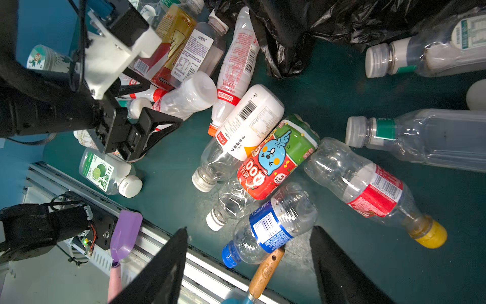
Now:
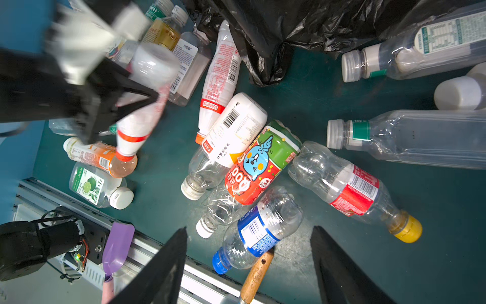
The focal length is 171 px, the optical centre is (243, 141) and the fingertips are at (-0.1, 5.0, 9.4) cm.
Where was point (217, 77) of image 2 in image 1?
[233, 67]
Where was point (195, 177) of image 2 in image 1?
[207, 169]
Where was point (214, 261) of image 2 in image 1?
[224, 254]
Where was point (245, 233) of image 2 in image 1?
[258, 228]
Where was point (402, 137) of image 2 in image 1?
[432, 138]
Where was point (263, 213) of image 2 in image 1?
[277, 209]
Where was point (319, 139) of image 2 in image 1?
[338, 136]
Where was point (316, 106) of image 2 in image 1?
[335, 102]
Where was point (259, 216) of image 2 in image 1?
[273, 212]
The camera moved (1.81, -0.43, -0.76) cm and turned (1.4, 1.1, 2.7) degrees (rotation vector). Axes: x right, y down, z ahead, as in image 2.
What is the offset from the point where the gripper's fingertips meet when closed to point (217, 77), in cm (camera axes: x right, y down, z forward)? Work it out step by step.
Same point in image 1: (233, 67)
Lens distortion: small
Without the rotation = (233, 67) rotated by (-1.4, -1.1, -2.7) degrees = (226, 72)
Parallax in x = 226 - 217 = 9 px, too small to triangulate
Depth ≈ 28.3 cm
Right of the camera ≈ -4.4 cm
Down from the camera ≈ -9.8 cm
Offset = (right, down, depth) - fingertips = (-4.4, -9.8, 28.3) - (-0.1, 5.0, 9.4) = (-4.3, -14.8, 18.9) cm
If I closed now, would that point be between the fingertips? no
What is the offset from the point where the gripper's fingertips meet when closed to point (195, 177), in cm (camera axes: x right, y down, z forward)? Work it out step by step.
Same point in image 1: (207, 169)
Lens distortion: small
Without the rotation = (207, 169) rotated by (-1.4, -1.1, -2.7) degrees = (205, 175)
Parallax in x = 205 - 195 = 10 px
Pixels from centre = 205 - 243 = -38 px
Depth = (focal length × move right - pixels from centre × move ahead) / parallax = (171 × 1.81 - (-38) × (-0.76)) / 10 = (309.51 - 28.88) / 10 = 280.63 / 10 = 28.1 cm
Right of the camera ≈ -8.0 cm
Down from the camera ≈ 5.6 cm
Offset = (right, down, depth) - fingertips = (-8.0, 5.6, 28.1) - (-0.1, 5.0, 9.4) = (-7.9, 0.6, 18.7) cm
If I closed now, would that point be between the fingertips? no
